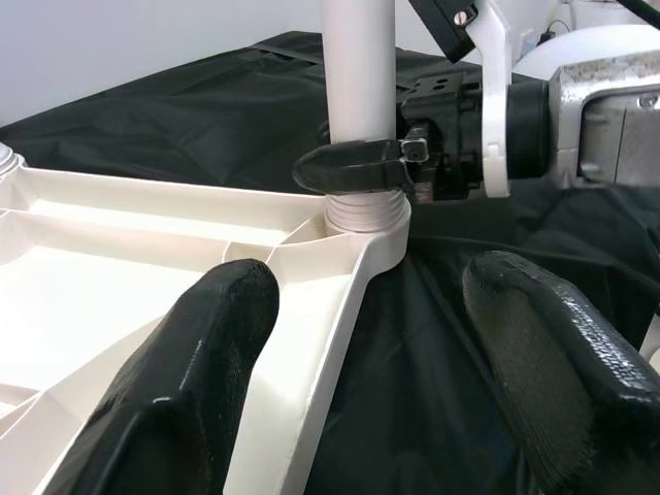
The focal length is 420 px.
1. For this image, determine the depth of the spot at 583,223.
30.2 cm.
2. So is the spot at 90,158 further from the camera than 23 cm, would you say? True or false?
True.
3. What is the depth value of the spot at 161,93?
46.8 cm.
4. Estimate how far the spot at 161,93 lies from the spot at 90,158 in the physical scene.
12.9 cm.
